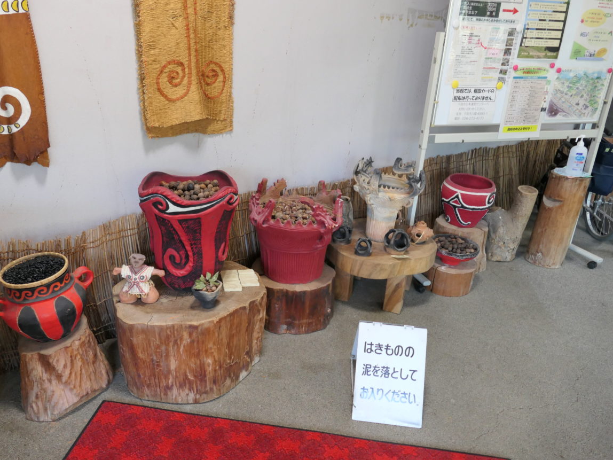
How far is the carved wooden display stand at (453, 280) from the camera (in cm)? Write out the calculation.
Edge pixels: (423, 274), (475, 274)
Actual size: about 30.2 cm
Size in pixels = 475 - 423 = 52 px
Focal length: about 480 px
Depth = focal length * actual size / size in pixels = 480 * 30.2 / 52 = 278.8 cm
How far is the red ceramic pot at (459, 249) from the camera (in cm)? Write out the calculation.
Edge pixels: (436, 250), (479, 250)
Actual size: about 25.2 cm
Size in pixels = 479 - 436 = 43 px
Depth = focal length * actual size / size in pixels = 480 * 25.2 / 43 = 281.3 cm
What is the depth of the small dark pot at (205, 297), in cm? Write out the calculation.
Edge pixels: (192, 290), (221, 290)
Actual size: about 11.4 cm
Size in pixels = 221 - 192 = 29 px
Depth = focal length * actual size / size in pixels = 480 * 11.4 / 29 = 188.7 cm
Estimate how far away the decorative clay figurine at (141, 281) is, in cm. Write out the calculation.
Edge pixels: (112, 274), (165, 274)
Actual size: about 20.9 cm
Size in pixels = 165 - 112 = 53 px
Depth = focal length * actual size / size in pixels = 480 * 20.9 / 53 = 189.3 cm
